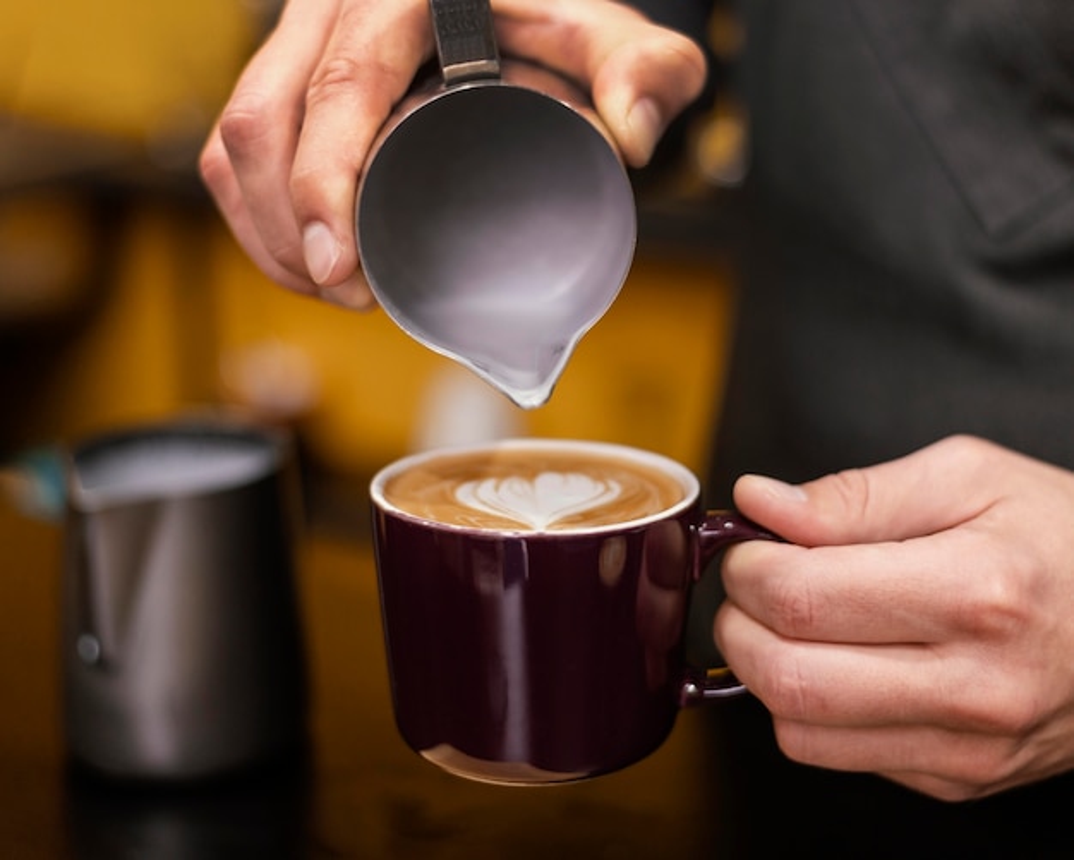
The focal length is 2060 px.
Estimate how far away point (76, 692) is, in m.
0.66
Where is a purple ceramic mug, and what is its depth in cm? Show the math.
Position in the image: (543, 605)
Edge pixels: (460, 773), (618, 447)
Size in pixels = √((618 − 460)² + (773 − 447)²) = 362 px
True size ≈ 10.1 cm
Distance = focal length × true size / size in pixels = 2060 × 10.1 / 362 = 57.5 cm
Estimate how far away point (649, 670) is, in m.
0.58
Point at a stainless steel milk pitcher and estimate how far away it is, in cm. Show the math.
Position in the image: (182, 601)
Edge pixels: (179, 776), (182, 423)
Size in pixels = √((182 − 179)² + (776 − 423)²) = 353 px
True size ≈ 11.2 cm
Distance = focal length × true size / size in pixels = 2060 × 11.2 / 353 = 65.4 cm
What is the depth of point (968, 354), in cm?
75.8
